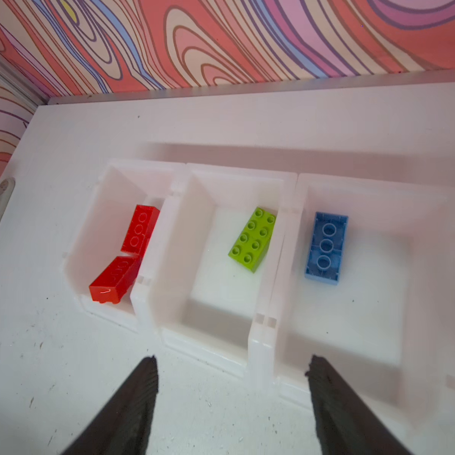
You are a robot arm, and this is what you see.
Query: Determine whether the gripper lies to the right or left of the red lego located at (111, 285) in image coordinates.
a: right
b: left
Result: a
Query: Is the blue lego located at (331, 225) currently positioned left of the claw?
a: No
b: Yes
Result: a
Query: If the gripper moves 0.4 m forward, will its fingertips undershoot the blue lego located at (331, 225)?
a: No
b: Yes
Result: a
